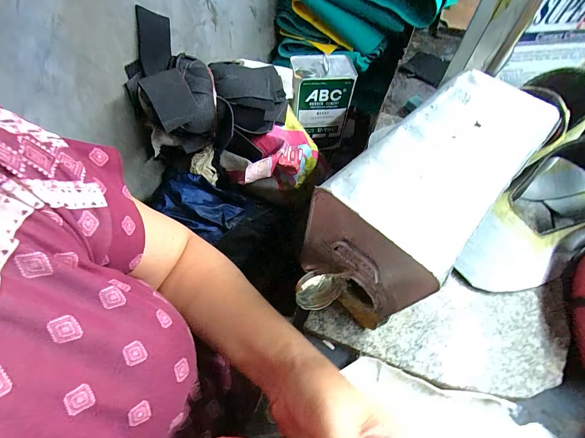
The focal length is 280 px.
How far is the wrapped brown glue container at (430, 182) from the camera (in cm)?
28.9
